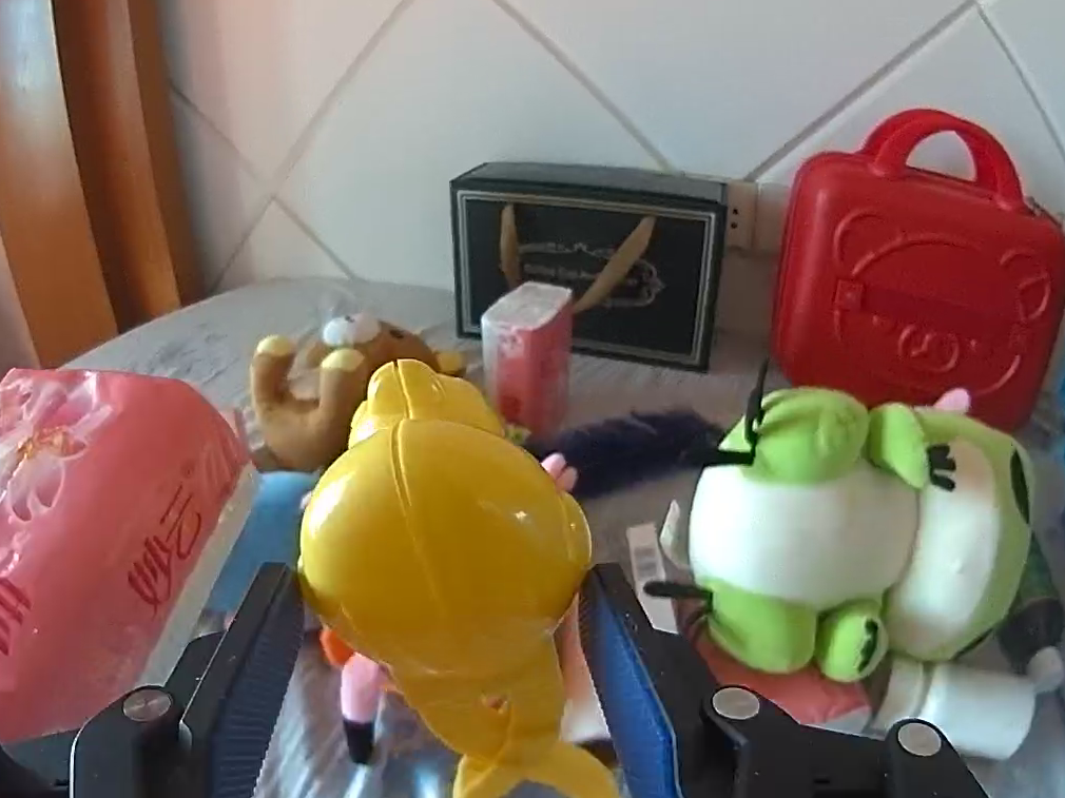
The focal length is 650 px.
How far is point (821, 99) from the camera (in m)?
0.545
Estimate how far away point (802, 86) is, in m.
0.547
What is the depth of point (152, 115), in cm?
78.4
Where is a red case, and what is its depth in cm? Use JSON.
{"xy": [920, 288], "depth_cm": 45.0}
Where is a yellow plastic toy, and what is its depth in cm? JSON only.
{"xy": [443, 562], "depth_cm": 10.6}
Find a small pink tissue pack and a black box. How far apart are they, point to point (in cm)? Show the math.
Small pink tissue pack: at (528, 350), depth ≈ 49.0 cm
Black box: at (591, 276), depth ≈ 62.4 cm
Offset in the image plane ≈ 11.9 cm
Depth offset = 62.4 - 49.0 = 13.4 cm
Total distance = √(offset in the image plane² + depth offset²) = √(11.9² + 13.4²) = 17.9 cm
